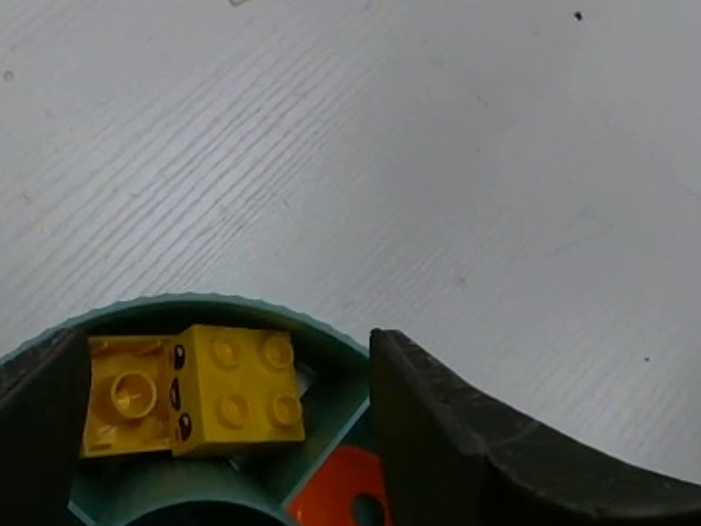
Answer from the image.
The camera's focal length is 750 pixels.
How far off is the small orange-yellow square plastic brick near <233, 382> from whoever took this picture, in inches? 7.2 inches
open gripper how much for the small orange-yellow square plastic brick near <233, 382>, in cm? 3.3 centimetres
